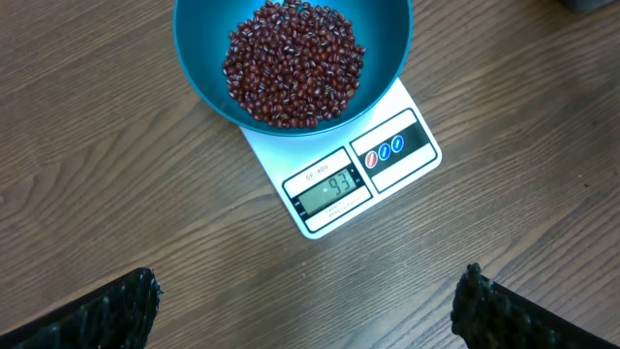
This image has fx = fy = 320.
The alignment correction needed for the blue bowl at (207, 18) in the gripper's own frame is 0.082 m left and 0.074 m up.
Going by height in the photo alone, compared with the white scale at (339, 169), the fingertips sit lower.
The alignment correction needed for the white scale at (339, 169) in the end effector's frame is 0.026 m right and 0.051 m down.
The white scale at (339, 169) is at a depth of 0.292 m.
